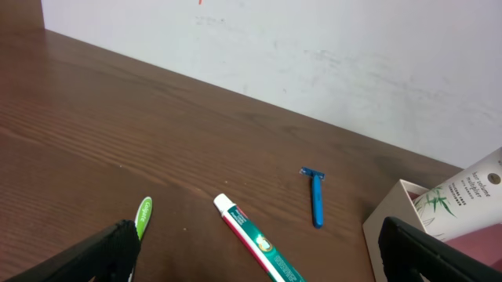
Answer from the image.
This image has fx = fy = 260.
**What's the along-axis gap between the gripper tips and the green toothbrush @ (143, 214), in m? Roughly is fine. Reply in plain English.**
The forward distance from the fingertips along the tool axis to the green toothbrush @ (143, 214) is 0.13 m.

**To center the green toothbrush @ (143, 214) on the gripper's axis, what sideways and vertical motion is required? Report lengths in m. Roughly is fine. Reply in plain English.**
In the end effector's frame, pointing the fingers straight at the green toothbrush @ (143, 214) calls for a shift of 0.11 m left and 0.11 m down.

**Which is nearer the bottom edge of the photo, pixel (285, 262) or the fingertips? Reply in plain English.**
Pixel (285, 262) is nearer the bottom of the photo than the fingertips.

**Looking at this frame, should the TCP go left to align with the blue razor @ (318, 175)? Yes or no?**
No

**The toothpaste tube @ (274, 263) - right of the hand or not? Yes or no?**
Yes

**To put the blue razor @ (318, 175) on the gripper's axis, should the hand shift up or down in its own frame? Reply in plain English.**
For pointing at the blue razor @ (318, 175), the required vertical shift in gripper coordinates is down.

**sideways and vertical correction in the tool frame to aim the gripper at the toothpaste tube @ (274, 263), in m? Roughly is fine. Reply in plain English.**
The alignment correction needed for the toothpaste tube @ (274, 263) in the gripper's frame is 0.02 m right and 0.15 m down.

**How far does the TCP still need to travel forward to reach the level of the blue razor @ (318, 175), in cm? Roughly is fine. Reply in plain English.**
The axial distance from the jaws to the blue razor @ (318, 175) is 27 cm.

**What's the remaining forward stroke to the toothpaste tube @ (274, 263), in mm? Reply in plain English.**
Moving straight along its axis, the tool tip reaches the level of the toothpaste tube @ (274, 263) after 103 mm.

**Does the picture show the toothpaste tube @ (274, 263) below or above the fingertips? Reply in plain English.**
The toothpaste tube @ (274, 263) appears below the fingertips in the picture.

